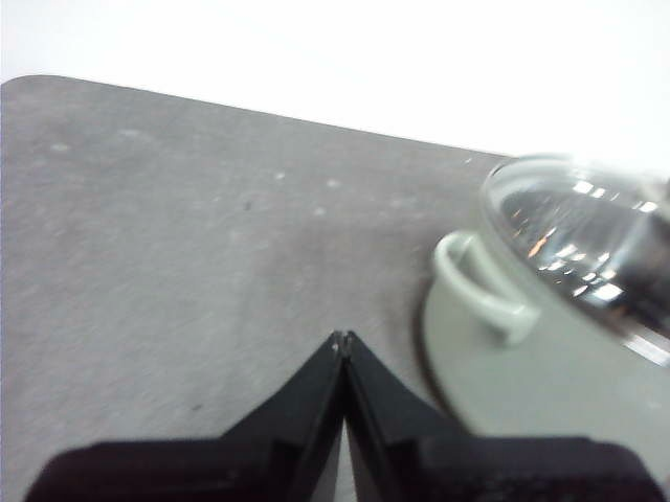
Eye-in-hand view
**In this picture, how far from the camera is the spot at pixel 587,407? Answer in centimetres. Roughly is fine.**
Approx. 24 cm

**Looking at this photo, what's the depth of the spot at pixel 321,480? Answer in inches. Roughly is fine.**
Approx. 4 in

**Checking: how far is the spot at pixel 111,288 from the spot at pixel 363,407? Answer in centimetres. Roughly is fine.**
Approx. 33 cm

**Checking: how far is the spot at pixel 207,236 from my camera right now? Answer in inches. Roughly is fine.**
Approx. 18 in

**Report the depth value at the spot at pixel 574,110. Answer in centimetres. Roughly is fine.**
Approx. 77 cm

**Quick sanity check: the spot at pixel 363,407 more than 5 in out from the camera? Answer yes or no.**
No

